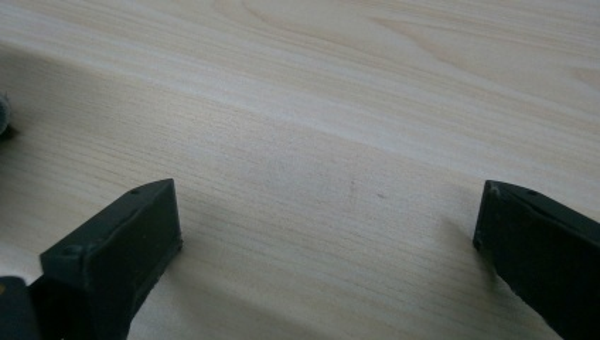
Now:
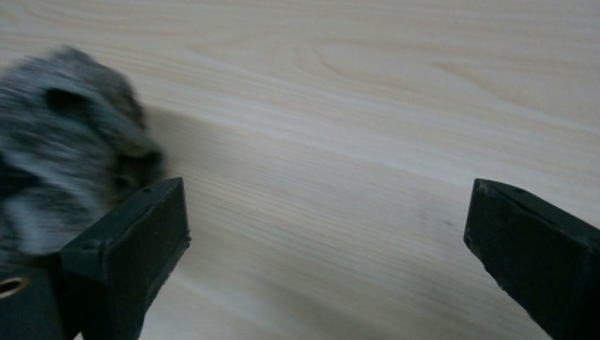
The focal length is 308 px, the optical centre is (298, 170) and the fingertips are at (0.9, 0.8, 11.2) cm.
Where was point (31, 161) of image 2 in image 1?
out of view
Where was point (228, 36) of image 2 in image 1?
out of view
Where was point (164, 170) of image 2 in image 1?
[20, 128]
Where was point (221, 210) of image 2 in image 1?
[98, 180]
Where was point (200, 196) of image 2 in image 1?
[68, 162]
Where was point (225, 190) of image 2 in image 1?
[106, 155]
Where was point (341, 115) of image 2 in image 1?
[263, 69]
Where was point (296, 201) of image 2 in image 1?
[200, 170]
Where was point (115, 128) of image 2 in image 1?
out of view
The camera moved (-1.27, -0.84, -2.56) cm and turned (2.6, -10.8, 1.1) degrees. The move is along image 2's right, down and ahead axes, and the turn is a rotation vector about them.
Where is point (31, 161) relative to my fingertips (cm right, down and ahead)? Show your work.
Match in image 1: out of view, so can't triangulate
Estimated depth: about 11.2 cm
Right of the camera = (x - centre x) * depth / focal length = (31 - 298) * 11.2 / 308 = -9.7 cm
Down from the camera = (y - centre y) * depth / focal length = (161 - 170) * 11.2 / 308 = -0.3 cm
From the fingertips = (right, down, depth) - fingertips = (-9.7, -0.3, 11.2) - (0.9, 0.8, 11.2) = (-10.6, -1.1, 0.0) cm
Between the fingers? no
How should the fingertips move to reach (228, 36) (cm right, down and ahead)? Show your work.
Match in image 1: out of view, so can't triangulate
Estimated depth: about 20.5 cm
Right of the camera = (x - centre x) * depth / focal length = (228 - 298) * 20.5 / 308 = -4.7 cm
Down from the camera = (y - centre y) * depth / focal length = (36 - 170) * 20.5 / 308 = -8.9 cm
From the fingertips = (right, down, depth) - fingertips = (-4.7, -8.9, 20.5) - (0.9, 0.8, 11.2) = (-5.6, -9.7, 9.3) cm
Between the fingers? no
